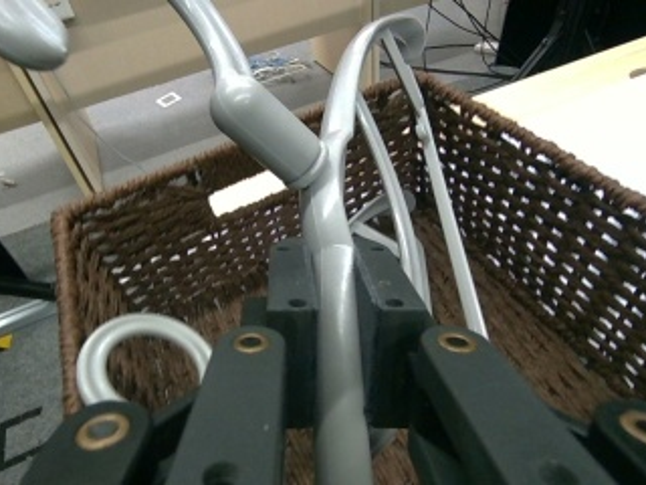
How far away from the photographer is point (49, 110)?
1.31 meters

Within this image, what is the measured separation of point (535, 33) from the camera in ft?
4.73

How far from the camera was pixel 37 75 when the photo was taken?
4.101 feet

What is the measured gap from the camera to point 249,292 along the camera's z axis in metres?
0.33

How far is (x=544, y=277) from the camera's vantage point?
28.5 cm

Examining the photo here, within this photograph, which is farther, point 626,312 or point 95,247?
point 95,247

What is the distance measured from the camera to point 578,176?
0.23 m

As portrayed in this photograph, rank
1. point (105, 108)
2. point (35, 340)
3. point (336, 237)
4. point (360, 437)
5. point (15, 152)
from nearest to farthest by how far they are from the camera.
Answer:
point (360, 437)
point (336, 237)
point (35, 340)
point (15, 152)
point (105, 108)

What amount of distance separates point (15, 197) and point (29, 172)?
0.535ft

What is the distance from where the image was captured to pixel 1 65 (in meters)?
1.19

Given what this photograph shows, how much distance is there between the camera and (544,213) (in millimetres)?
261

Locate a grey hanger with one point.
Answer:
(332, 304)

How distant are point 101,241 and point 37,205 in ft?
5.27

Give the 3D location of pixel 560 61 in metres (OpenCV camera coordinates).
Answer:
(0.749, -0.574, 1.441)

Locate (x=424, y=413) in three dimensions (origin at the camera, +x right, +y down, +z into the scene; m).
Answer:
(0.017, 0.028, 0.073)

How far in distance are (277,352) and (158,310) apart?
27.4cm

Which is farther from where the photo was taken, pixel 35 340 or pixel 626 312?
pixel 35 340

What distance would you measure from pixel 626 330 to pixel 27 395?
3.923 feet
